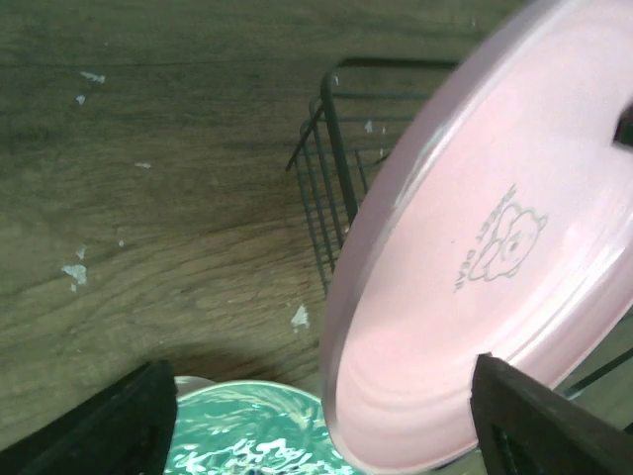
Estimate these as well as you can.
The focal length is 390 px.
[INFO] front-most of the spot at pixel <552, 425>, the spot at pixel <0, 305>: spot at pixel <552, 425>
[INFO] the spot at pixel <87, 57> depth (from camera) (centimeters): 27.5
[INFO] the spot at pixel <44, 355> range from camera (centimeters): 23.9
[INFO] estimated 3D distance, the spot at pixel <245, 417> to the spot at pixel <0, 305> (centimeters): 16.7
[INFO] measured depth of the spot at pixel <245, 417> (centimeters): 25.9
